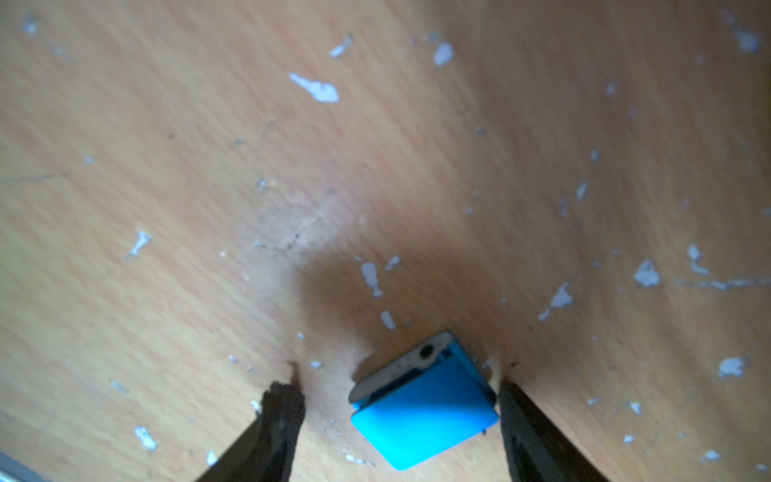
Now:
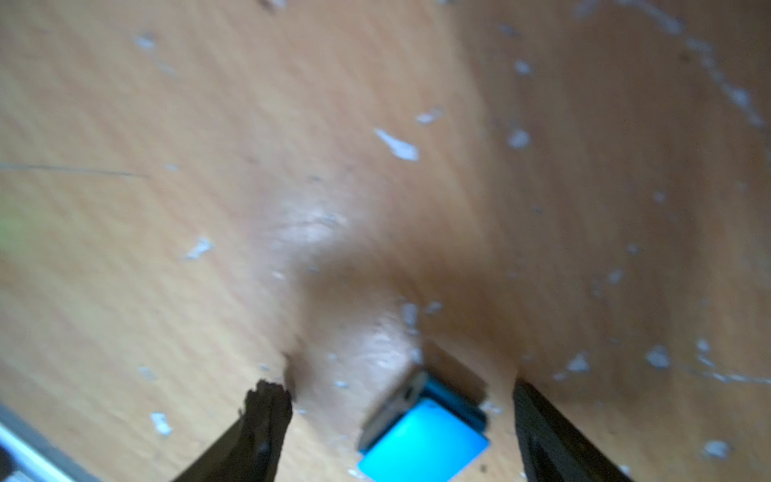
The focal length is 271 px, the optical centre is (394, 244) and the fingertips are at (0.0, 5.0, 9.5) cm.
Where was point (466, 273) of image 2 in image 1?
[419, 217]
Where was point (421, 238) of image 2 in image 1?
[363, 187]
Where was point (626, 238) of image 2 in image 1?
[584, 144]
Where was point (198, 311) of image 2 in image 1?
[153, 311]
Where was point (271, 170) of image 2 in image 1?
[190, 142]
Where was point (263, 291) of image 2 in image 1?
[214, 277]
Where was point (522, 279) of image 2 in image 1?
[481, 213]
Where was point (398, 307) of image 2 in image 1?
[358, 270]
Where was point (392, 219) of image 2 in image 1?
[328, 172]
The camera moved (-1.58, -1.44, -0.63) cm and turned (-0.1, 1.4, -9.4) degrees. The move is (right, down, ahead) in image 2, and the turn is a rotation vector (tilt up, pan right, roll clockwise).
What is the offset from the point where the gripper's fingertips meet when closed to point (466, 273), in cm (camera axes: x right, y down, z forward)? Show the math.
Match in image 1: (419, 217)
Lens distortion: small
Corrected for the turn = (419, 217) rotated by (0.1, -1.4, 9.4) degrees = (416, 220)
Disparity in y = 220 - 273 = -53 px
Pixels from centre = 220 - 244 = -24 px
Depth = (focal length * move down - pixels from centre * move ahead) / disparity = (271 * (-1.44) - (-24) * (-0.63)) / (-53) = (-390.24 - 15.12) / (-53) = -405.36 / (-53) = 7.6 cm
Right of the camera = (x - centre x) * depth / focal length = (466 - 394) * 7.6 / 271 = 2.0 cm
Down from the camera = (y - centre y) * depth / focal length = (273 - 244) * 7.6 / 271 = 0.8 cm
From the fingertips = (right, down, depth) - fingertips = (2.0, 0.8, 7.6) - (0.0, 5.0, 9.5) = (2.0, -4.2, -1.9) cm
Between the fingers? no
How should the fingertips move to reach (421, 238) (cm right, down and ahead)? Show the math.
Match in image 1: (363, 187)
Lens distortion: small
Corrected for the turn = (363, 187) rotated by (0.1, -1.4, 9.4) degrees = (366, 182)
Disparity in y = 182 - 238 = -56 px
Pixels from centre = 182 - 244 = -62 px
Depth = (focal length * move down - pixels from centre * move ahead) / disparity = (271 * (-1.44) - (-62) * (-0.63)) / (-56) = (-390.24 - 39.06) / (-56) = -429.3 / (-56) = 7.7 cm
Right of the camera = (x - centre x) * depth / focal length = (421 - 394) * 7.7 / 271 = 0.8 cm
Down from the camera = (y - centre y) * depth / focal length = (238 - 244) * 7.7 / 271 = -0.2 cm
From the fingertips = (right, down, depth) - fingertips = (0.8, -0.2, 7.7) - (0.0, 5.0, 9.5) = (0.8, -5.2, -1.8) cm
Between the fingers? no
